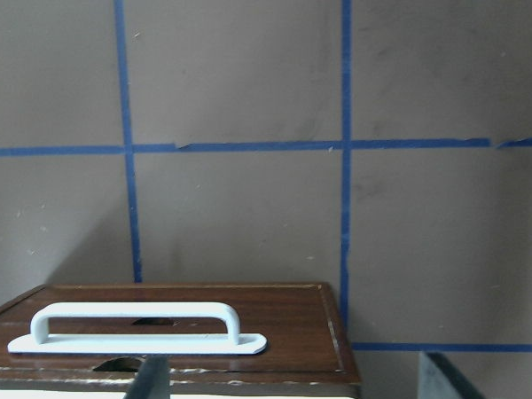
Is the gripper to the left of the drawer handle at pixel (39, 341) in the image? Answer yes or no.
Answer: No
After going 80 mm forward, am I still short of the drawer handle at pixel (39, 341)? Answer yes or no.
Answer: Yes
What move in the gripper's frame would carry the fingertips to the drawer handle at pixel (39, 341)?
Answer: Left by 192 mm, down by 62 mm, forward by 163 mm
